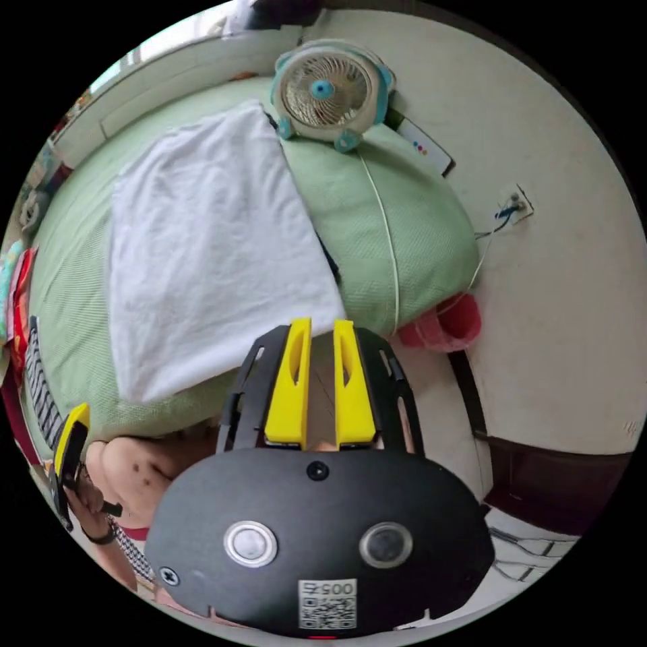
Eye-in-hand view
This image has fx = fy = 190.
farther item, the spot at pixel x=448, y=399 vs the spot at pixel x=376, y=481	the spot at pixel x=448, y=399
the spot at pixel x=461, y=203 or the spot at pixel x=170, y=354 farther away	the spot at pixel x=461, y=203
closest between the spot at pixel x=420, y=288 and the spot at pixel x=172, y=310	the spot at pixel x=172, y=310
range to the spot at pixel x=480, y=375	0.715 m
3D dist the spot at pixel x=461, y=203 to the spot at pixel x=170, y=354	0.805 m
distance between the spot at pixel x=420, y=288 and the spot at pixel x=376, y=481	0.365 m
